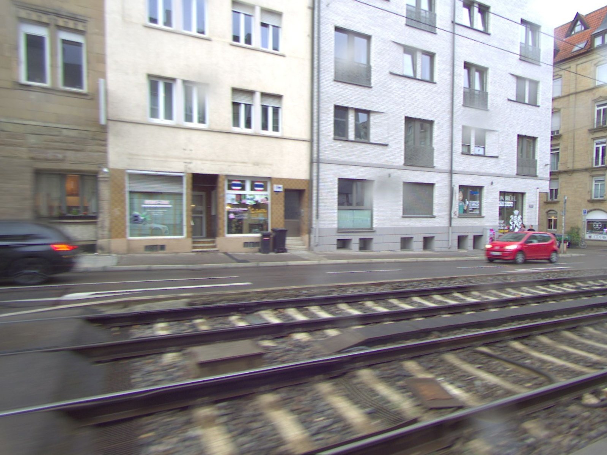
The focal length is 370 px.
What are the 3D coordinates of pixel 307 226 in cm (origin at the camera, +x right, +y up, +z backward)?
(19, 5, -1762)

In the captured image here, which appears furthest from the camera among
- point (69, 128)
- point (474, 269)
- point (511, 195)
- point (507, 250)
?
point (511, 195)

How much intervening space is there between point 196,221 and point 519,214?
2084 centimetres

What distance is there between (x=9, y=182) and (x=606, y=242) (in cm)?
4373

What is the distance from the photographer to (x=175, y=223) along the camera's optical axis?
1542 cm

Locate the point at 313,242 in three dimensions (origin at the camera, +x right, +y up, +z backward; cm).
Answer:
(51, -67, -1765)

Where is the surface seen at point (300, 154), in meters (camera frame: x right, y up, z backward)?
(-0.14, 3.27, -17.40)

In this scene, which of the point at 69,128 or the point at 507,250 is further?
the point at 507,250

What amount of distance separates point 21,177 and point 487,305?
1493 cm

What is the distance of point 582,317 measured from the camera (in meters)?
6.45

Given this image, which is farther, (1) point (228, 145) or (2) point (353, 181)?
(2) point (353, 181)

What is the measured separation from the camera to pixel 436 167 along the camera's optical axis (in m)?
21.0

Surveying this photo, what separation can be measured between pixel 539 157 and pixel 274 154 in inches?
764

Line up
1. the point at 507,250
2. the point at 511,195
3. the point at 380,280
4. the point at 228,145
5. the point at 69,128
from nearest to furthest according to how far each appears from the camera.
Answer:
1. the point at 380,280
2. the point at 69,128
3. the point at 228,145
4. the point at 507,250
5. the point at 511,195

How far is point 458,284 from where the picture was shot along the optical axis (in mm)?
9263

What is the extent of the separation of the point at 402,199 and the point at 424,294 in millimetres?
12358

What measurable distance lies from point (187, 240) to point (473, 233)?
1740cm

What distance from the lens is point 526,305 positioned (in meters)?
6.99

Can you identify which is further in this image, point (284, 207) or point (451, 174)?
point (451, 174)

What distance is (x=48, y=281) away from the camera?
886 centimetres

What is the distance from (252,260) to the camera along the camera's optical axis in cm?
1371

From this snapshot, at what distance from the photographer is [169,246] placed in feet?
49.0

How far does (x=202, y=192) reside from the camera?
17381 millimetres
